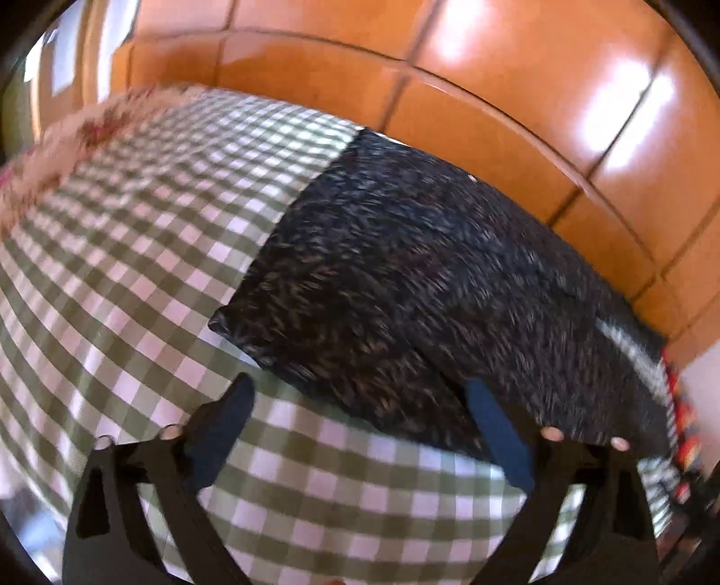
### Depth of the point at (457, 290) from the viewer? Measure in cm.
21.1 centimetres

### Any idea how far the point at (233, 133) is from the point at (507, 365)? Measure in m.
0.380 metres

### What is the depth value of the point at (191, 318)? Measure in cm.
14.1 centimetres

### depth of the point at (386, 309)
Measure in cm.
17.7 centimetres

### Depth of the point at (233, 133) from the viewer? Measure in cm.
27.4 centimetres

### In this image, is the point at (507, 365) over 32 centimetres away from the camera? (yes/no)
no

